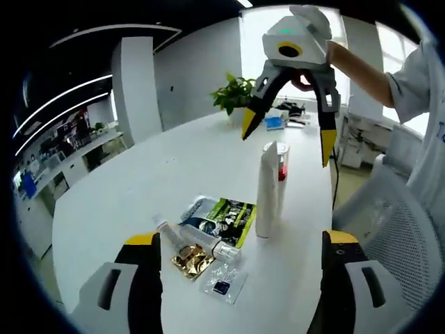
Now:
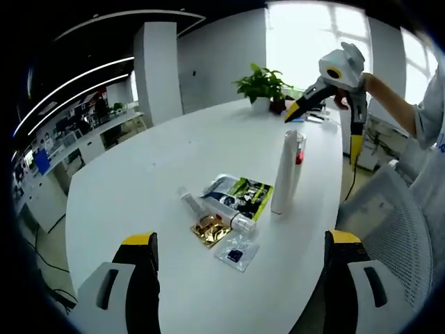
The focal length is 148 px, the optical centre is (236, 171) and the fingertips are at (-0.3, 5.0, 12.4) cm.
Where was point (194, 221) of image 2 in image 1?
[173, 252]
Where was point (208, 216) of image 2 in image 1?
[188, 246]
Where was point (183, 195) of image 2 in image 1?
[160, 224]
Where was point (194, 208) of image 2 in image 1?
[172, 238]
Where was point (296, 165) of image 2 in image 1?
[279, 181]
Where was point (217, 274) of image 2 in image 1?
[205, 309]
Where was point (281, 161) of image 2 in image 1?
[260, 177]
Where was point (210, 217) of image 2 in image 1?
[190, 247]
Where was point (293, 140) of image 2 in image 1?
[272, 155]
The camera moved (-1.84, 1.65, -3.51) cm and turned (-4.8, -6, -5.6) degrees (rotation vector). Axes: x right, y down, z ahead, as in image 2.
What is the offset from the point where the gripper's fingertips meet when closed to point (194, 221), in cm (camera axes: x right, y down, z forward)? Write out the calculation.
Same point in image 1: (173, 252)
Lens distortion: too large to triangulate
Depth by eye ≈ 29.4 cm
Right of the camera ≈ -9.1 cm
Down from the camera ≈ 10.8 cm
From the fingertips = (right, down, depth) − fingertips = (-9.1, 10.8, 29.4) − (-0.3, 5.0, 12.4) = (-8.8, 5.8, 17.0) cm
Between the fingers? no
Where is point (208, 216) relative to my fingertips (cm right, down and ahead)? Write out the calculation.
Same point in image 1: (188, 246)
Lens distortion: too large to triangulate
Depth by eye ≈ 28.0 cm
Right of the camera ≈ -5.5 cm
Down from the camera ≈ 9.0 cm
From the fingertips = (right, down, depth) − fingertips = (-5.5, 9.0, 28.0) − (-0.3, 5.0, 12.4) = (-5.2, 4.0, 15.6) cm
Between the fingers? no
